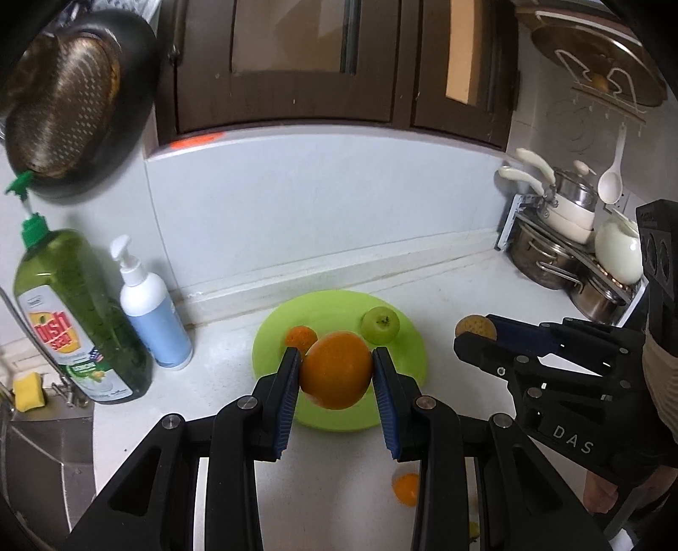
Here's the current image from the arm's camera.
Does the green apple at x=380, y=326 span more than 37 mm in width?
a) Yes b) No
a) Yes
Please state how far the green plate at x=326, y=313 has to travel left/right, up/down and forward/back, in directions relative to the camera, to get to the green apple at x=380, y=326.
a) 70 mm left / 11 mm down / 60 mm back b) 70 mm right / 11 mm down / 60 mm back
b) 70 mm right / 11 mm down / 60 mm back
